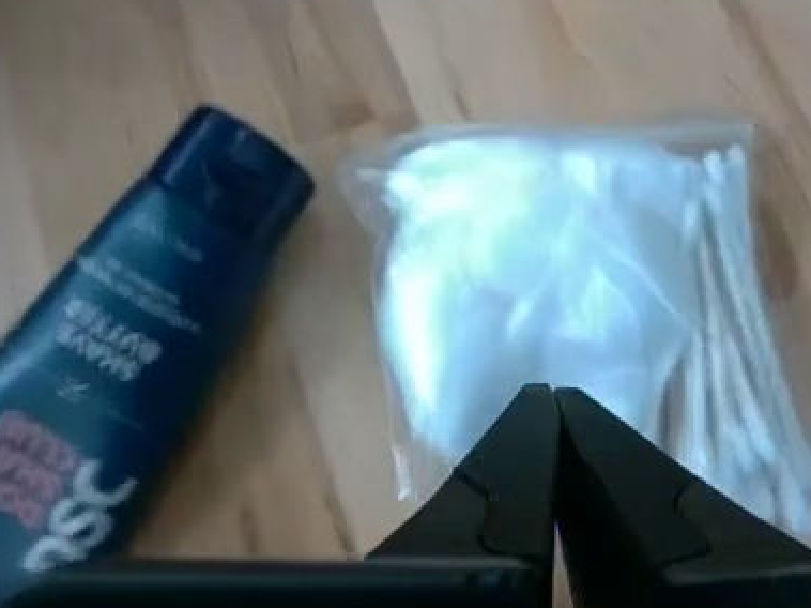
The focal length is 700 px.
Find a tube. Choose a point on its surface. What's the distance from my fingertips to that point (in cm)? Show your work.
Where the fingertips would meet: at (552, 431), depth ≈ 11.0 cm
Tube: at (9, 495), depth ≈ 12.6 cm
Ahead = object depth - fingertip depth = 12.6 - 11.0 = 1.6 cm
Right of the fingertips ≈ -9.8 cm
Down from the fingertips ≈ 1.5 cm
Straight-line distance = sqrt(ahead^2 + right^2 + down^2) = sqrt(1.6^2 + (-9.8)^2 + 1.5^2) = 10.0 cm
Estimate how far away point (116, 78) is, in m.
0.166
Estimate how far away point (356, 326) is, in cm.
15.3
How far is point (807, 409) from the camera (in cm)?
15.6
